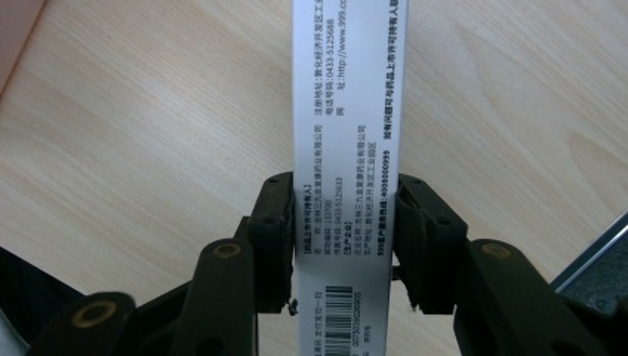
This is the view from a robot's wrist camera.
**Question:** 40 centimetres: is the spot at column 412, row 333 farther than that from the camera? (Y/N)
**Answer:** N

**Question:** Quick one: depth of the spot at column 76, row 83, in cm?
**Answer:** 17.3

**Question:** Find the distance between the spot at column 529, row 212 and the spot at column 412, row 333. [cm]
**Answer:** 10.3

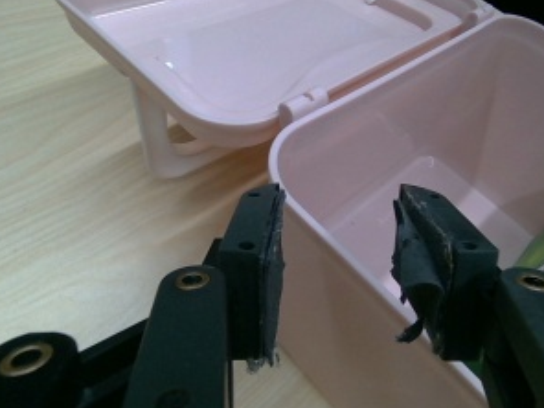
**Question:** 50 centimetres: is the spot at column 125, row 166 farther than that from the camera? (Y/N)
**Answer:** N

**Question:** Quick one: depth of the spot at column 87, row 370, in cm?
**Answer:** 6.5

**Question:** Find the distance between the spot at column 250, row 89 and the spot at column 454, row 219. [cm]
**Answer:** 14.5

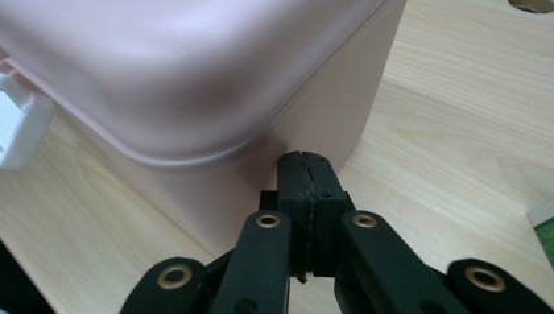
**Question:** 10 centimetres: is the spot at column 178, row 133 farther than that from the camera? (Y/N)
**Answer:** N

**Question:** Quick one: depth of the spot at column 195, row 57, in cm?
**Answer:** 6.3

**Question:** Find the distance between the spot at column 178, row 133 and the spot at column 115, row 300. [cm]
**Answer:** 15.3

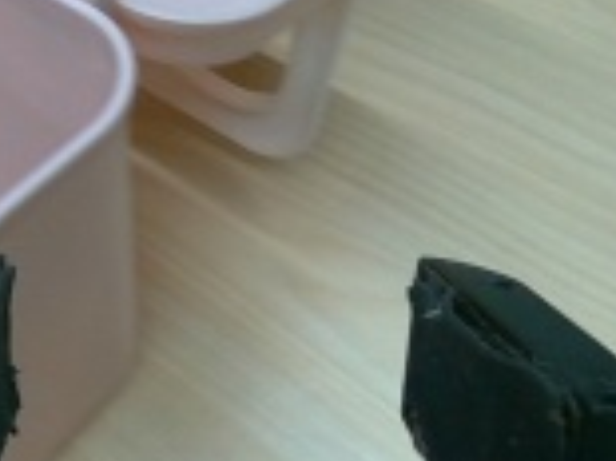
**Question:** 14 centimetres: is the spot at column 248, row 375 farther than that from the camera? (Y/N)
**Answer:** Y

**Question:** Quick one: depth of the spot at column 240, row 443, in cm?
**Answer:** 26.5

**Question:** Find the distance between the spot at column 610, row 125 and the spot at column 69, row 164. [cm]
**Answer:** 25.7

